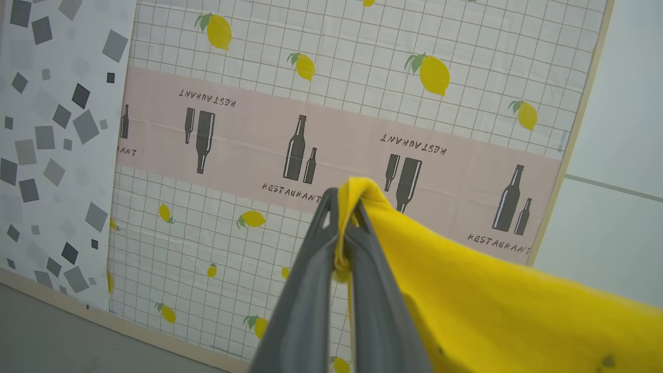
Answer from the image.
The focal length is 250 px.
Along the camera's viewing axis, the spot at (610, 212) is 67.1cm out.
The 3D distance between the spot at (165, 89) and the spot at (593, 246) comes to 129.5cm.
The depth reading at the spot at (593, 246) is 68.6cm.
